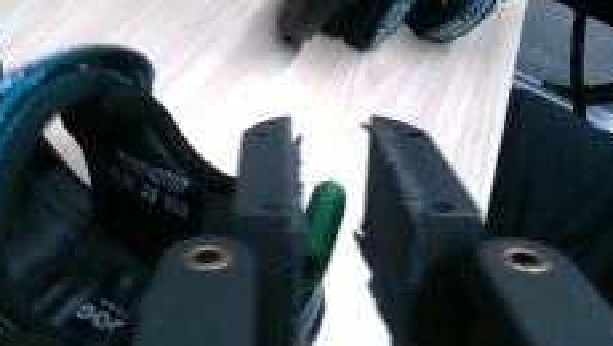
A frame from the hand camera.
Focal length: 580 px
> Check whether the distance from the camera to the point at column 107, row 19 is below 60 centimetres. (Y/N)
Y
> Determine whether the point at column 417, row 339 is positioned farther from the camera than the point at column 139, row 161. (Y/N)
N
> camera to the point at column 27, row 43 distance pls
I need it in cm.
Around 24.9 centimetres
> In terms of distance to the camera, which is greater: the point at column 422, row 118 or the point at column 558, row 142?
The point at column 558, row 142
